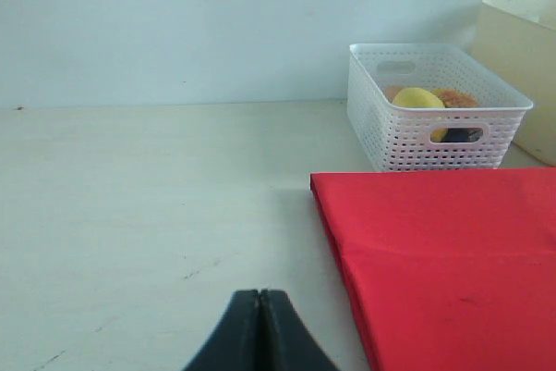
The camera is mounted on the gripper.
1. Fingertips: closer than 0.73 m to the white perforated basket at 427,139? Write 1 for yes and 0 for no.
1
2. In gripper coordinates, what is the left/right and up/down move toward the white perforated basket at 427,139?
right 0.169 m, then down 0.032 m
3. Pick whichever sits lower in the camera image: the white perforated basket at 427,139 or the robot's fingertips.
the robot's fingertips
